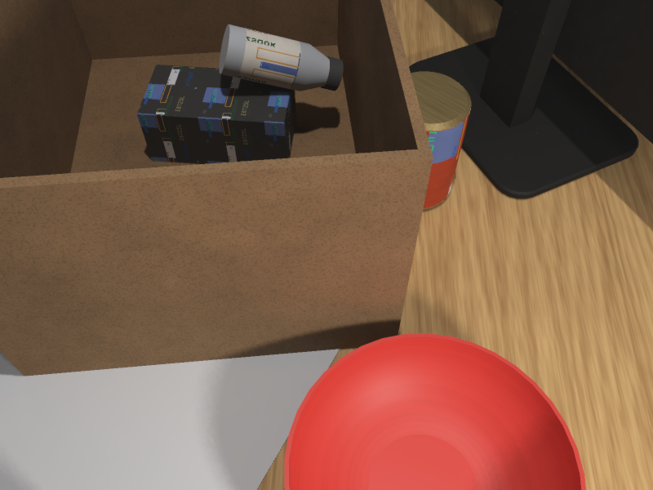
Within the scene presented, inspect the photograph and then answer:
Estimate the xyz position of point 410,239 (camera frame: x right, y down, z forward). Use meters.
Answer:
(0.053, -0.003, 0.398)

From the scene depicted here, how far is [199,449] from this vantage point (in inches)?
18.33

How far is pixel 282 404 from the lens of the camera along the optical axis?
0.49 metres

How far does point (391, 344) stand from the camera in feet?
1.52

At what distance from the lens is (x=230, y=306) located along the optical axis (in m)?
0.44

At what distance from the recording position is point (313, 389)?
1.432 feet

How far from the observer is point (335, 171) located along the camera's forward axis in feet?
1.11

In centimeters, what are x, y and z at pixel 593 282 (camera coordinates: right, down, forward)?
(23.6, 3.3, 55.4)

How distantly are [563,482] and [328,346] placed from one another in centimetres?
19.6

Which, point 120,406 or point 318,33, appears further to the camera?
point 318,33

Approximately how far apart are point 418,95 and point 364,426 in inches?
10.82

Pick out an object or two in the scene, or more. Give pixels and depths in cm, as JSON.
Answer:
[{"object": "bottle", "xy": [277, 60], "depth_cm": 56.3}, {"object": "box", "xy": [215, 117], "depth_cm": 57.8}, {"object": "monitor", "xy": [564, 105], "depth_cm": 67.3}]

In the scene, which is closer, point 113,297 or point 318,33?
point 113,297

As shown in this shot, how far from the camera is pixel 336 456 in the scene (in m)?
0.45

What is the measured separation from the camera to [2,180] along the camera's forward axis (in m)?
0.33

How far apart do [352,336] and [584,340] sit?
19.5 cm

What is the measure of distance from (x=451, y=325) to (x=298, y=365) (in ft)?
0.44

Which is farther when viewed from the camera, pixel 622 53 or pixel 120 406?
pixel 622 53
